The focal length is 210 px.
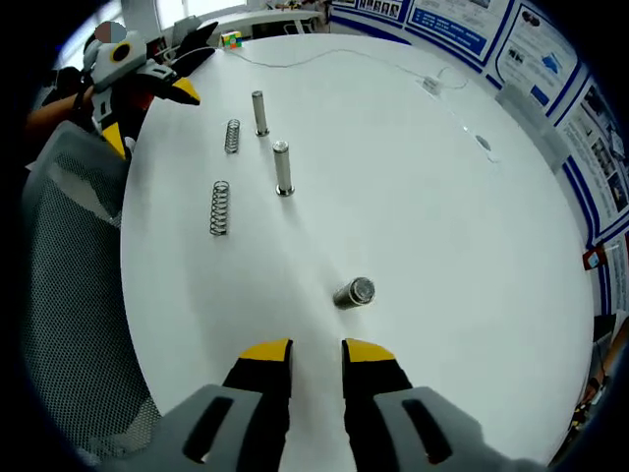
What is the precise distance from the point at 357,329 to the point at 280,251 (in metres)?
0.088

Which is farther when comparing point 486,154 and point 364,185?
point 486,154

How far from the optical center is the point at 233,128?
0.214m

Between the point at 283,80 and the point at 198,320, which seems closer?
the point at 198,320

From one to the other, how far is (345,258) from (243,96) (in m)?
0.291

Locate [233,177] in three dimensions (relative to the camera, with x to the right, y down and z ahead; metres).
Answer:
(-0.086, -0.066, 0.191)

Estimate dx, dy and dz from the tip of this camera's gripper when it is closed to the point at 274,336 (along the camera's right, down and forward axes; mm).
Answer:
(-37, 10, 18)

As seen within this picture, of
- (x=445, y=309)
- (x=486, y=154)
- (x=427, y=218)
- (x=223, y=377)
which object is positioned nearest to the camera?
(x=223, y=377)

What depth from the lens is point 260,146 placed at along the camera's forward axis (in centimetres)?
20.9

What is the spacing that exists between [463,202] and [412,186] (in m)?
0.077

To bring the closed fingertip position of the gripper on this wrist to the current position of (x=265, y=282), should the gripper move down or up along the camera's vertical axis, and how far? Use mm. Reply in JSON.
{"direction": "up", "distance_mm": 30}

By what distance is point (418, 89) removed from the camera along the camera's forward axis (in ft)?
1.027

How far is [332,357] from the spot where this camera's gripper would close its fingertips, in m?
0.031

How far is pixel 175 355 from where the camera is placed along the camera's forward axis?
127mm

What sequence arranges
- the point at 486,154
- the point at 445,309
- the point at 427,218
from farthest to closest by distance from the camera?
the point at 486,154 → the point at 427,218 → the point at 445,309

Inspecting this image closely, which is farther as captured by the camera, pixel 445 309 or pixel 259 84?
pixel 259 84

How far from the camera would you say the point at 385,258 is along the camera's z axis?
0.566 ft

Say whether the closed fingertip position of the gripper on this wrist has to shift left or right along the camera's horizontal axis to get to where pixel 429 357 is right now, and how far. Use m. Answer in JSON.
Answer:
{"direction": "right", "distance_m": 0.094}

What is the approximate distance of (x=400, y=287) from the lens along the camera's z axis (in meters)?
0.164

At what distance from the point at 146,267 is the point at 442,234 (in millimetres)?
300

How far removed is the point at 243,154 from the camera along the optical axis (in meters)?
0.203

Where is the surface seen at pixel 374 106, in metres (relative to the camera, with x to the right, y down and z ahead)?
(0.086, -0.208, 0.259)

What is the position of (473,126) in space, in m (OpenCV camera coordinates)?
(0.327, -0.246, 0.293)

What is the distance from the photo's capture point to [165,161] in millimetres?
197

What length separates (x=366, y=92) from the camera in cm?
27.4

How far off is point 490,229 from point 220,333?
0.317m

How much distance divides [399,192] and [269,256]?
0.471 ft
